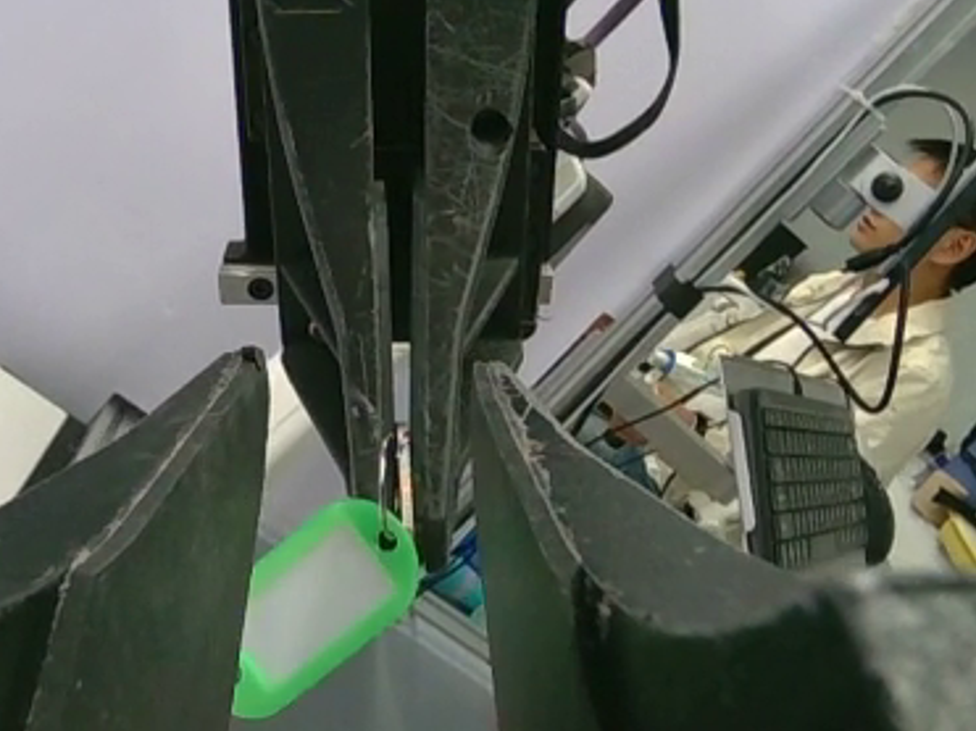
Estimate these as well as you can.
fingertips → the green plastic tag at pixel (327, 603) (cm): 4.4
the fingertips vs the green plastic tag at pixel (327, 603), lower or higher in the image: higher
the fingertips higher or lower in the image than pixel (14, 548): higher
